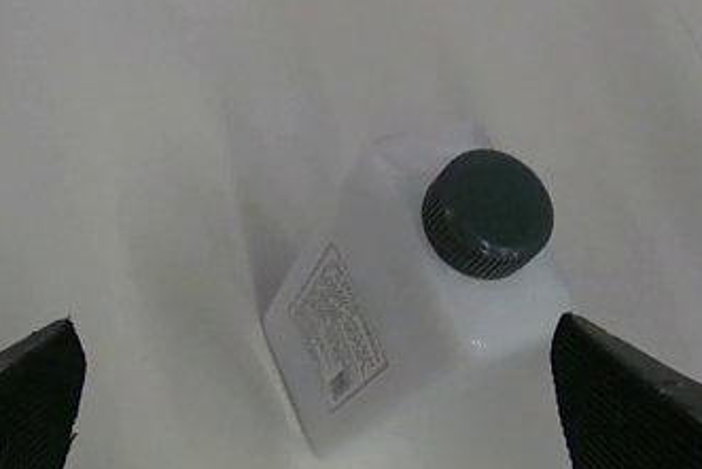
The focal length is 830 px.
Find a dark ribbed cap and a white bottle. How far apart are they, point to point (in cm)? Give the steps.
Dark ribbed cap: at (484, 211), depth ≈ 23.1 cm
White bottle: at (429, 285), depth ≈ 24.1 cm
Offset across the image ≈ 2.5 cm
Depth offset = 24.1 - 23.1 = 1.0 cm
Distance = √(offset across the image² + depth offset²) = √(2.5² + 1.0²) = 2.7 cm
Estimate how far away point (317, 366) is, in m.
0.337
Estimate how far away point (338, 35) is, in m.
0.472
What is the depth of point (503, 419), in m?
0.401
